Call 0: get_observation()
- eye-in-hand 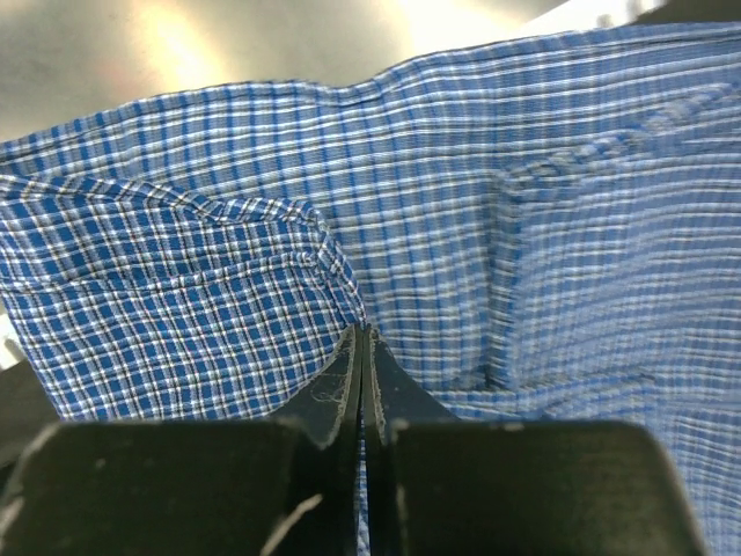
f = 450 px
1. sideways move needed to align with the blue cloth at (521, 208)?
right by 5.3 centimeters
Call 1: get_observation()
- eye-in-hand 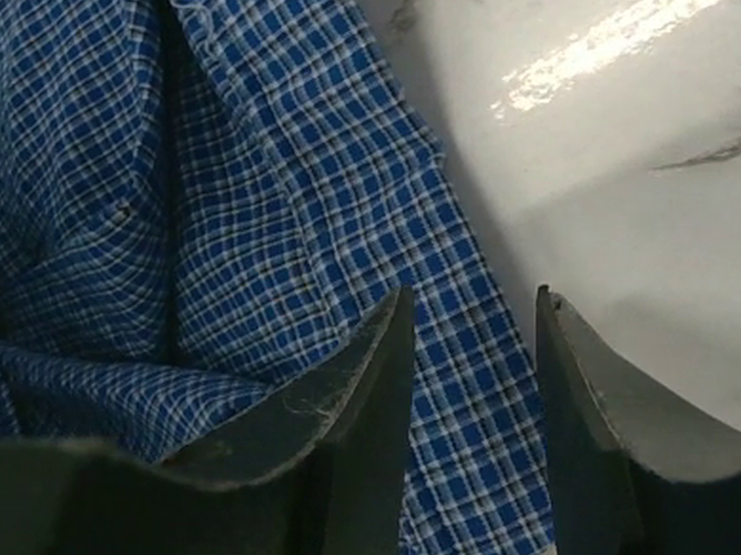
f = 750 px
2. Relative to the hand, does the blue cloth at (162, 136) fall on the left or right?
left
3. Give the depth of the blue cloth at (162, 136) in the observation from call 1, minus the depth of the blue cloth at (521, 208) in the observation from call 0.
5.6 centimeters
